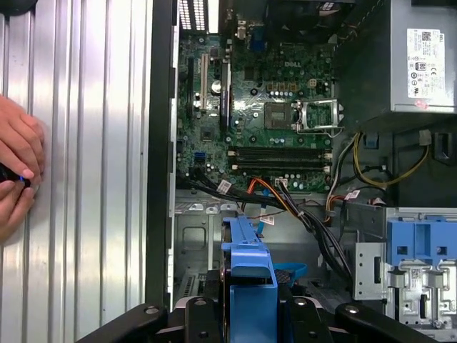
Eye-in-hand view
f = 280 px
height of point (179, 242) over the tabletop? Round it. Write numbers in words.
Zero centimetres.
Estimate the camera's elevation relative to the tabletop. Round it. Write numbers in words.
Forty-six centimetres.
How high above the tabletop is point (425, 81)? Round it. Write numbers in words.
Sixteen centimetres.
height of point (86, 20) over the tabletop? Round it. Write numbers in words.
Zero centimetres.
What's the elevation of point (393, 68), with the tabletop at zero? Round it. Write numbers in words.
Sixteen centimetres.
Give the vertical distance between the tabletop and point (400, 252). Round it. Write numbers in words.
Sixteen centimetres.
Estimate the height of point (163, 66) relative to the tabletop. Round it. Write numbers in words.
Seventeen centimetres.
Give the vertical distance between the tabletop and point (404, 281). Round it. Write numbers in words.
Sixteen centimetres.
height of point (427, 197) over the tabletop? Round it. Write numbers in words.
Nine centimetres.
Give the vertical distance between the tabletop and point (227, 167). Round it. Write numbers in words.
Two centimetres.
